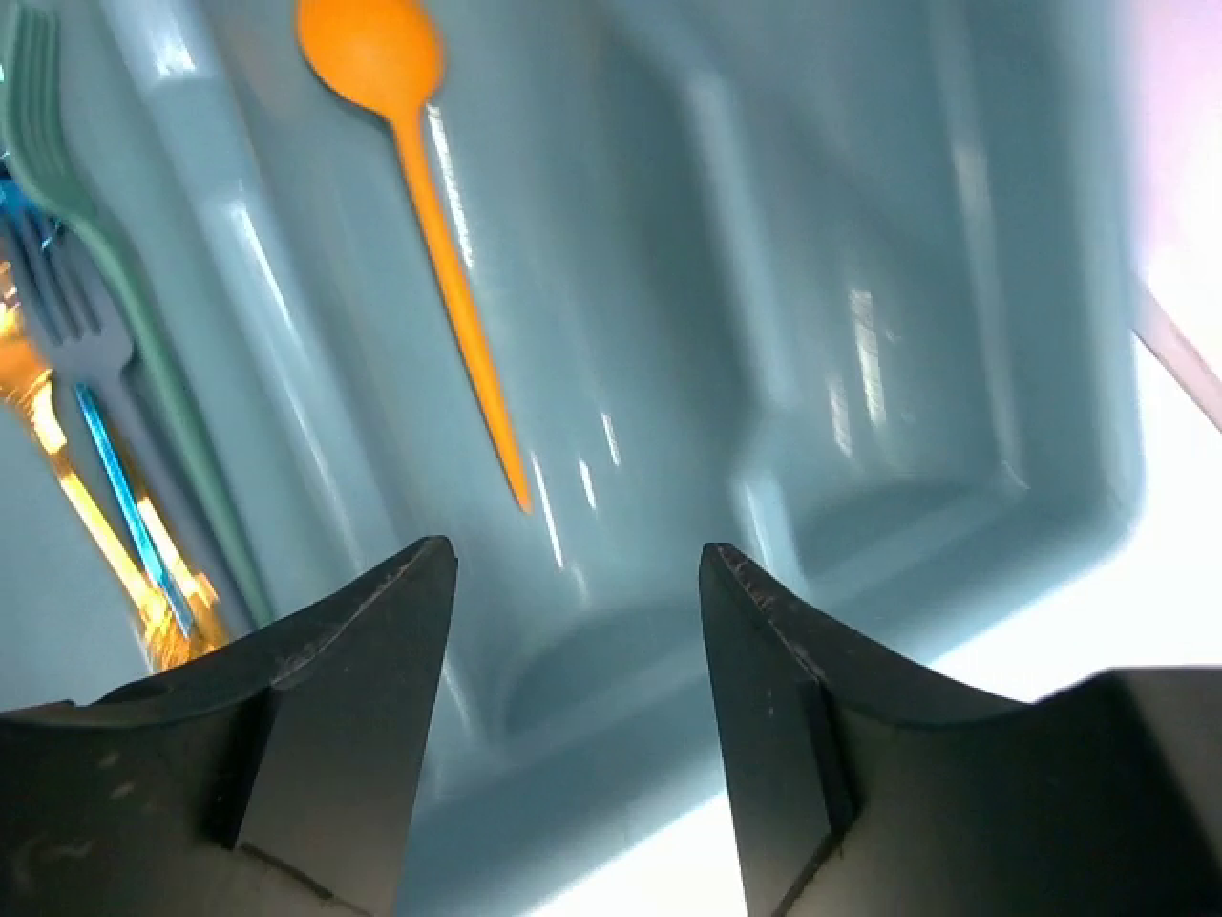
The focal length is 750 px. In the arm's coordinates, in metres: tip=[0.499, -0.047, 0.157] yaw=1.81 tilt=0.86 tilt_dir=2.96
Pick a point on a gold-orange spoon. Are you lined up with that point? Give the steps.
Gold-orange spoon: pixel (375, 48)
Going straight down, the gripper lands at: (443, 483)
Gap right in the picture ≈ -0.020 m
Gap up in the picture ≈ 0.134 m
Picture right, in the arm's axes = (cos(yaw), sin(yaw)) = (cos(1.81), sin(1.81)) = (-0.237, 0.972)
Picture up, in the arm's axes = (-sin(yaw), cos(yaw)) = (-0.972, -0.237)
Move = gap right × picture right + gap up × picture up = -0.020 × (-0.237, 0.972) + 0.134 × (-0.972, -0.237) = (-0.126, -0.051) m
Goal = tip + move = (0.499, -0.047) + (-0.126, -0.051) = (0.373, -0.098) m
Distance to move = √((-0.126)² + (-0.051)²) = 0.136 m
Lined up (within 0.02 m)? 0.136 ≥ 0.02, so no
